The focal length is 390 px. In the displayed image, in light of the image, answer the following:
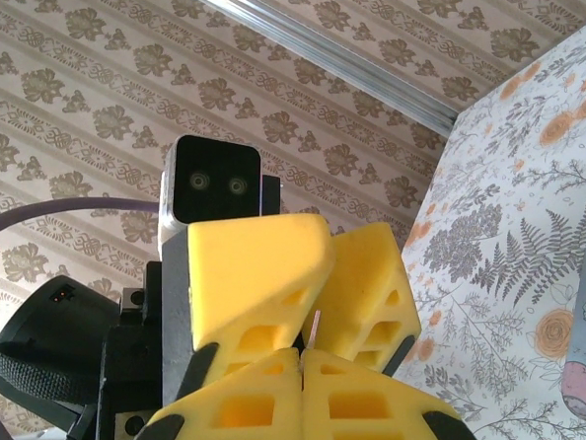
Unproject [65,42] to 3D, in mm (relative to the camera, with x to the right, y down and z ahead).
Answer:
(-420, -327, 711)

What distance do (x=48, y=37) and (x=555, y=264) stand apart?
861 mm

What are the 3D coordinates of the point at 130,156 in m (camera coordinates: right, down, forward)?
(-0.294, -0.115, 0.701)

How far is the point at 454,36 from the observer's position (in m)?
0.617

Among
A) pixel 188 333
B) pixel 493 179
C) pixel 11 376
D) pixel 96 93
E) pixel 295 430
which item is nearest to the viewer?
pixel 295 430

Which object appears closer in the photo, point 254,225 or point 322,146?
point 254,225

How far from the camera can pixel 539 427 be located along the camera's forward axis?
0.268 metres

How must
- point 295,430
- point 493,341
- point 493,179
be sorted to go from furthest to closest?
point 493,179
point 493,341
point 295,430

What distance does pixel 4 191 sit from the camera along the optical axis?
25.83 inches

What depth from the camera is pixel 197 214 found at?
177mm

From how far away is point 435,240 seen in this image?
22.11 inches

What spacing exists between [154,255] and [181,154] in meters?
0.538

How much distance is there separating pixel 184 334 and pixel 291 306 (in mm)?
28

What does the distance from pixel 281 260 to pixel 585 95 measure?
454mm

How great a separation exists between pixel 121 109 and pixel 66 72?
4.67 inches

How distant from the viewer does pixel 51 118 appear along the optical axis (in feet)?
2.254

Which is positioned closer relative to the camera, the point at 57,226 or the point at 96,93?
the point at 57,226

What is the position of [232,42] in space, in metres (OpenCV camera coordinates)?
(-0.120, -0.350, 0.761)

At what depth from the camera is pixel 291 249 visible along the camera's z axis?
0.296 feet

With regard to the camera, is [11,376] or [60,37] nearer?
[11,376]

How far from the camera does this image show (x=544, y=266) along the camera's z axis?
336 mm

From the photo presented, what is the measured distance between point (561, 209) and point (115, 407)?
38.5 centimetres

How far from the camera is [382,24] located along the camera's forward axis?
0.665 m
